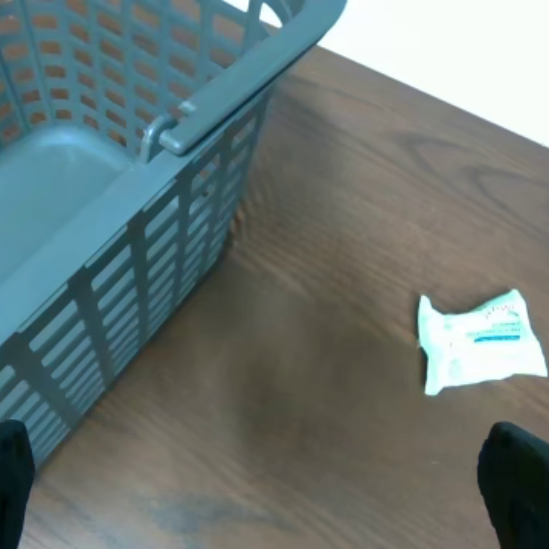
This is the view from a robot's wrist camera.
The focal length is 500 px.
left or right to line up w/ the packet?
right

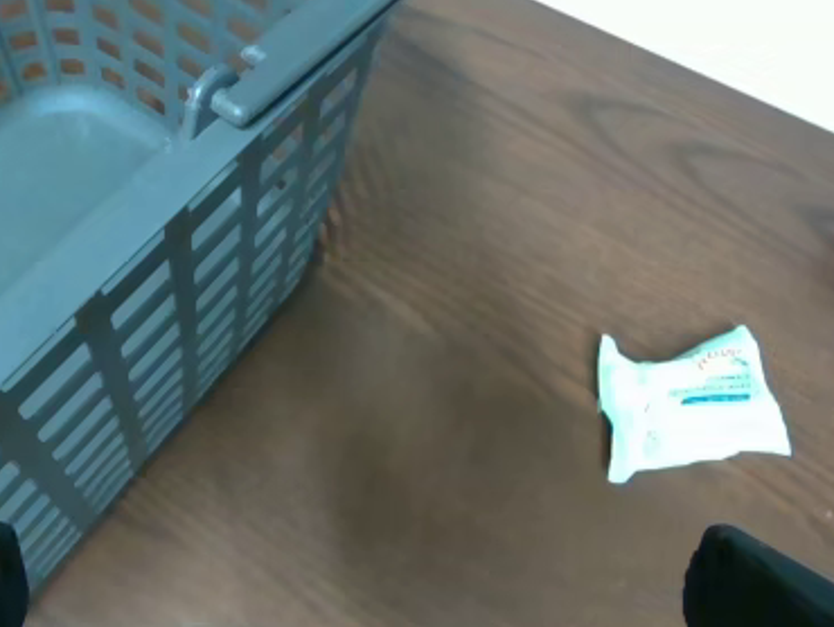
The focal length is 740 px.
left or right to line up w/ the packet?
right

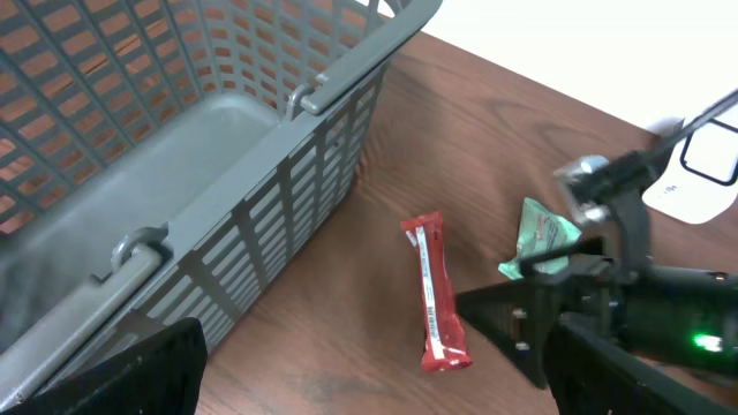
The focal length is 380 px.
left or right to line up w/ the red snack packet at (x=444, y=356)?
right

